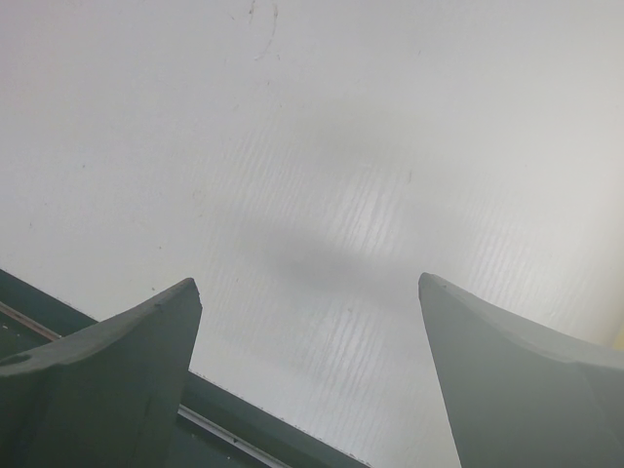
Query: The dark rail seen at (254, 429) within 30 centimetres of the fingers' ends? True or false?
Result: True
